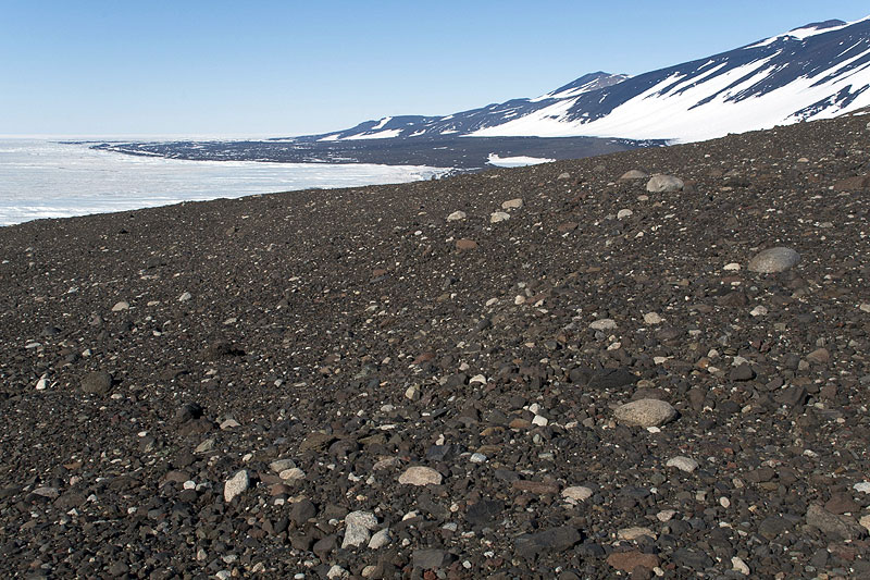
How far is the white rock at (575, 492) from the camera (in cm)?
295.7
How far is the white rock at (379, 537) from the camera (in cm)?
276.0
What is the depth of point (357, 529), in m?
2.845
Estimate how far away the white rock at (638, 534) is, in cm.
267.2
